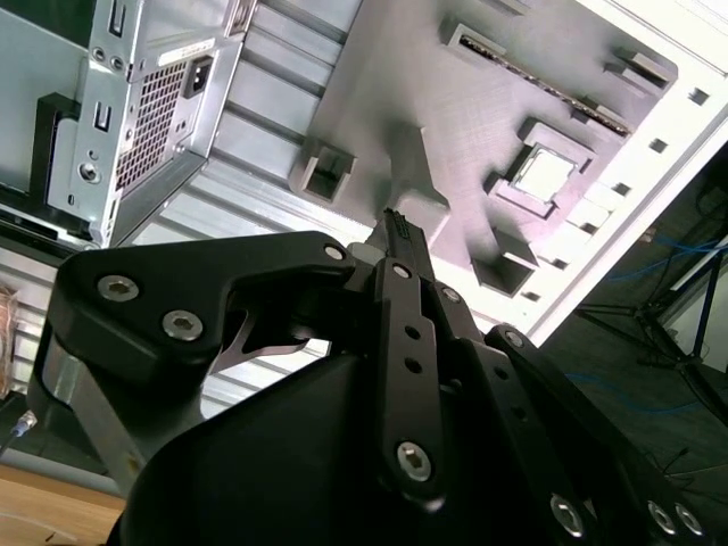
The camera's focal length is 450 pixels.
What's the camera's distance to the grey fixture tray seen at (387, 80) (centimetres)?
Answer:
32.1 centimetres.
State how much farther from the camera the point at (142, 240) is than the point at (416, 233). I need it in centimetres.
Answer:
24.2 centimetres.
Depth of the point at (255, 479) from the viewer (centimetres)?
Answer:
6.0 centimetres.
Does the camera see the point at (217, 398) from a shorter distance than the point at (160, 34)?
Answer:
No.
